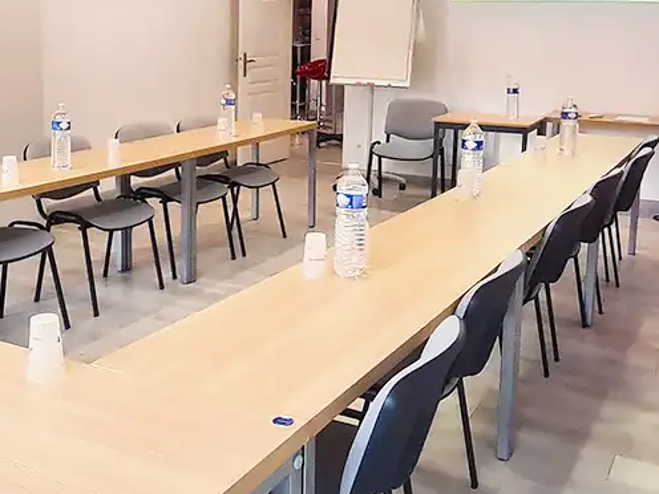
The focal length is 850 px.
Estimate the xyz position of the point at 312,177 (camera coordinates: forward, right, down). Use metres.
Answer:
(5.90, -0.14, -0.51)

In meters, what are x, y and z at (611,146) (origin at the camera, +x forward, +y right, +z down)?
(5.11, 1.63, -0.62)

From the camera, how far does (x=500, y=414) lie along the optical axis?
312 centimetres

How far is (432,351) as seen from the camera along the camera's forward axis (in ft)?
6.02

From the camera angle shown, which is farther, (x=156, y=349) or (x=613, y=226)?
(x=613, y=226)

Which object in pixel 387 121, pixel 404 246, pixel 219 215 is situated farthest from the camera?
pixel 387 121

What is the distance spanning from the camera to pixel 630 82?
6825 mm

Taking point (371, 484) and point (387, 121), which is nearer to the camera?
point (371, 484)

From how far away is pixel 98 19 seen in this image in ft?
21.2

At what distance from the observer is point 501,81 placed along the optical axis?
24.0ft

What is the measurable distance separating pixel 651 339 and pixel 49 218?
2.96 metres

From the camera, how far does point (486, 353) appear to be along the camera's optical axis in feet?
8.34

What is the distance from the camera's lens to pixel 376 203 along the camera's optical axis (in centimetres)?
682

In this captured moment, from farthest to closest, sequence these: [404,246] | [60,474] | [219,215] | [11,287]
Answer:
[219,215], [11,287], [404,246], [60,474]

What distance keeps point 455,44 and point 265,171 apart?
8.71ft

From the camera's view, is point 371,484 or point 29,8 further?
point 29,8

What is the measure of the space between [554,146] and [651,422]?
2099mm

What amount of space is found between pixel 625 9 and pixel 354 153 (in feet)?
8.68

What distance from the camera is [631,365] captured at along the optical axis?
388 centimetres

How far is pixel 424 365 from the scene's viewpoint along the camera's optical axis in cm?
177

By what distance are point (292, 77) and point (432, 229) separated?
6.76m

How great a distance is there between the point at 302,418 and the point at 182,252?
351 centimetres

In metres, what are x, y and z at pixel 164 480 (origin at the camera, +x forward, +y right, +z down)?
(1.36, -0.26, 0.35)
